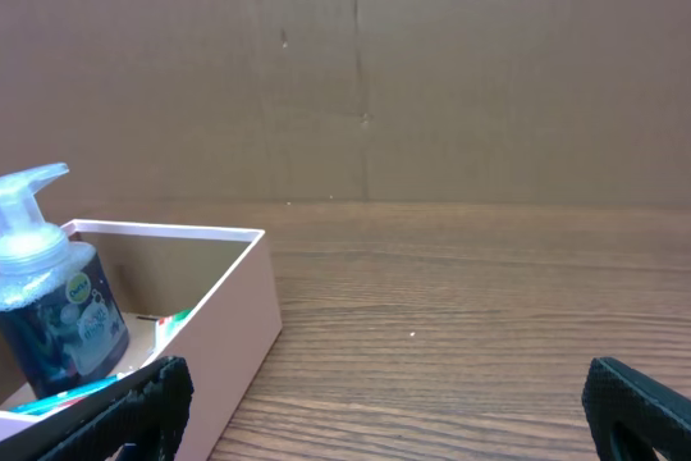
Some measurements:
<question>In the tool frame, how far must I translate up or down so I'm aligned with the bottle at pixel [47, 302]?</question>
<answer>Move 3.7 inches down.</answer>
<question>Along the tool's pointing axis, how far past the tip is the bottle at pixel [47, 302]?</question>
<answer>Estimated 6.5 inches.</answer>
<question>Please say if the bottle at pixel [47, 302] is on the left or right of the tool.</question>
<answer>Going by the photo, left.</answer>
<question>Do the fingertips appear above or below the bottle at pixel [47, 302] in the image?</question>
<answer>The fingertips appear below the bottle at pixel [47, 302] in the image.</answer>
